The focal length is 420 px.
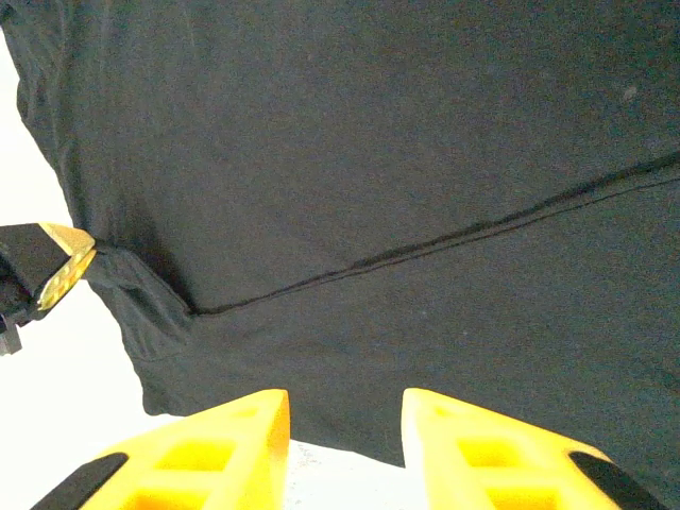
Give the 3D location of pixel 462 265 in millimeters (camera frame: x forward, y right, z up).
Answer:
(187, 53, -6)

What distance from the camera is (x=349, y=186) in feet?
0.704

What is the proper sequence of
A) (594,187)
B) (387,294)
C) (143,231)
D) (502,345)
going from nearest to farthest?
1. (594,187)
2. (502,345)
3. (387,294)
4. (143,231)

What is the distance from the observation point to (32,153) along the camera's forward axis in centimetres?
56.1

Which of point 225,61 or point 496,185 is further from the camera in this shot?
point 225,61

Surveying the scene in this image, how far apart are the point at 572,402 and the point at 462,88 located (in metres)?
0.138

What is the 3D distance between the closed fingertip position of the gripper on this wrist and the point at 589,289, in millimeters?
112

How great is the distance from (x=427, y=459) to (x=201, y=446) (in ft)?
0.126

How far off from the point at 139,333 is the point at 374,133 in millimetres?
458

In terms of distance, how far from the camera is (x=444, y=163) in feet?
0.576

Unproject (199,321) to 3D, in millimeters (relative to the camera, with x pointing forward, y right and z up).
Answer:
(393, -138, -66)

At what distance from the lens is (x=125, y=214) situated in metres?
0.421

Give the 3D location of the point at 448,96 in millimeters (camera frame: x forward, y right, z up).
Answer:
(164, 41, 62)

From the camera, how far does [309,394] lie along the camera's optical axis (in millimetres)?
311

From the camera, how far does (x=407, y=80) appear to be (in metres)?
0.173

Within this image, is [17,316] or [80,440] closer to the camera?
[17,316]

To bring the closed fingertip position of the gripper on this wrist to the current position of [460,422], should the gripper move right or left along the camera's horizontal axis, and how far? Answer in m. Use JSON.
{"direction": "right", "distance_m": 0.020}

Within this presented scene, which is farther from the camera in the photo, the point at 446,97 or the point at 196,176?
the point at 196,176

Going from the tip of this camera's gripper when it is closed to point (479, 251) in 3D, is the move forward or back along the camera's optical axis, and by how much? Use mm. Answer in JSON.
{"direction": "forward", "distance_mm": 85}

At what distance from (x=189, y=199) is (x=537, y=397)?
0.273 metres

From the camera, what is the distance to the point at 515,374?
18.9 centimetres

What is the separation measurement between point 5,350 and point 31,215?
44.4cm

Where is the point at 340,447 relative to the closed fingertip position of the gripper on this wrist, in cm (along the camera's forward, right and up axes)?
(21.6, -0.3, -11.2)

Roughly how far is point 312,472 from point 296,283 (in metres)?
0.185

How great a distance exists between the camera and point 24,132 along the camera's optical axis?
0.548 m

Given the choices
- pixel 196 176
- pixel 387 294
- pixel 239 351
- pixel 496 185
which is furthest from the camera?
pixel 239 351

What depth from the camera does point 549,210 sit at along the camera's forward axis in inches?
6.07
